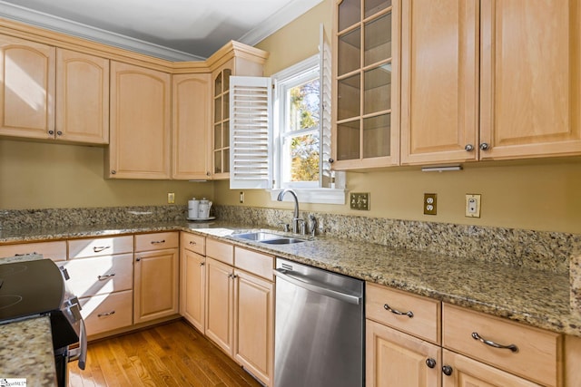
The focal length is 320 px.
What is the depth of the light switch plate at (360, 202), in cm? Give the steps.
Edge pixels: (349, 201), (369, 201)
Real size ≈ 13.2 cm
Size in the image = 369 - 349 = 20 px
Distance from the camera = focal length × real size / size in the image = 320 × 13.2 / 20 = 211.2 cm
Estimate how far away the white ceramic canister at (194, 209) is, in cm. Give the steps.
Edge pixels: (193, 197), (192, 219)
Real size ≈ 22.7 cm
Size in the image = √((193 - 192)² + (219 - 197)²) = 22 px
Distance from the camera = focal length × real size / size in the image = 320 × 22.7 / 22 = 330.2 cm
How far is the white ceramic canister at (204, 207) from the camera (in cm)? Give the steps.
Edge pixels: (205, 198), (201, 219)
Real size ≈ 22.4 cm
Size in the image = √((205 - 201)² + (219 - 198)²) = 21 px
Distance from the camera = focal length × real size / size in the image = 320 × 22.4 / 21 = 341.3 cm
